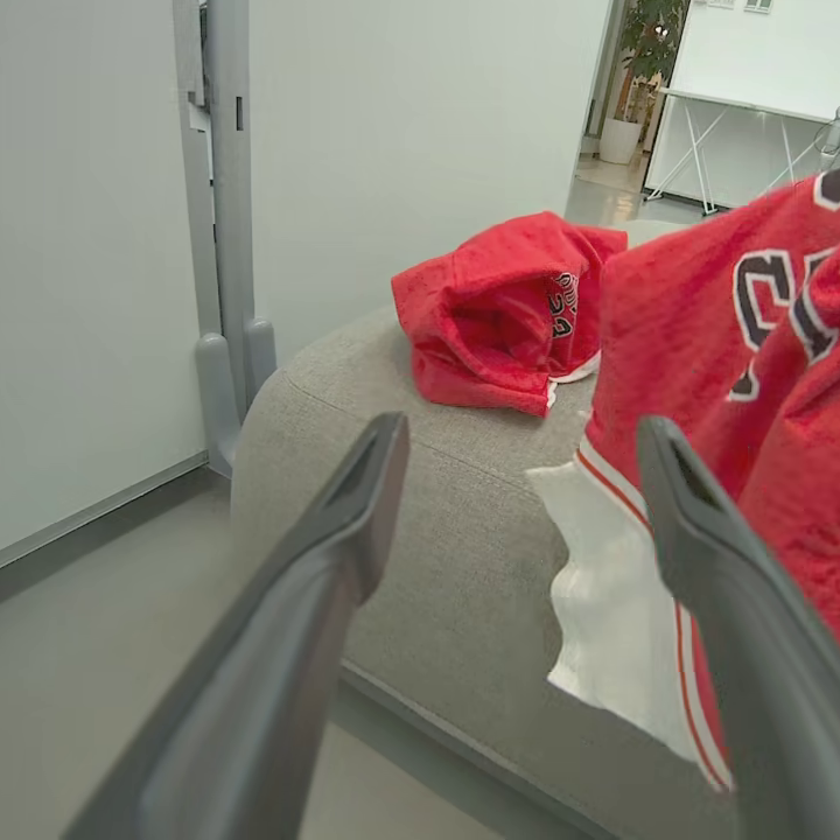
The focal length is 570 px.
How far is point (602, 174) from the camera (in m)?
4.468
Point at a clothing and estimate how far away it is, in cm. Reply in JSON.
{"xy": [497, 301], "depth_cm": 37.9}
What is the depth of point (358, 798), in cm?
48.2
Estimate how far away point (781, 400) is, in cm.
18.3
